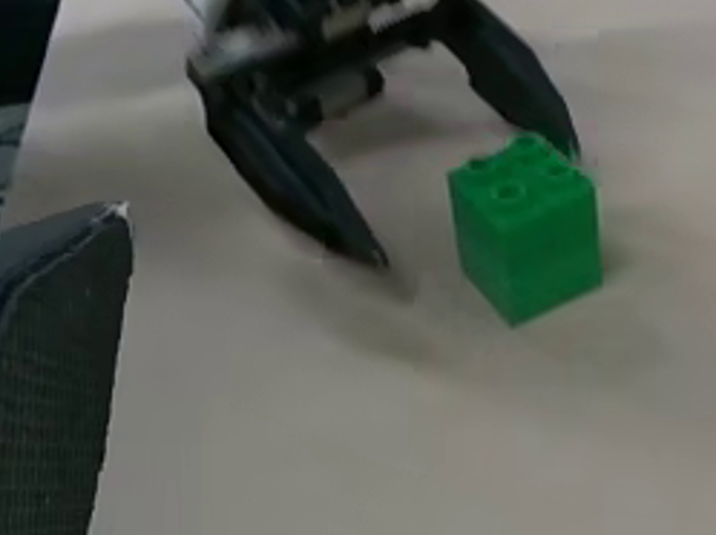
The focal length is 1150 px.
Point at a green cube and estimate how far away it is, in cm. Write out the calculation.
Pixel: (524, 208)
Endpoints: (495, 156), (563, 299)
Apparent size = √((563 − 495)² + (299 − 156)²) = 158 px
Real size ≈ 4.5 cm
Distance = focal length × real size ÷ apparent size = 1150 × 4.5 ÷ 158 = 32.8 cm
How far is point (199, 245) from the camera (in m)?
0.374
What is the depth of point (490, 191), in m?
0.312
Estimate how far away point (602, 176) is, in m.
0.368
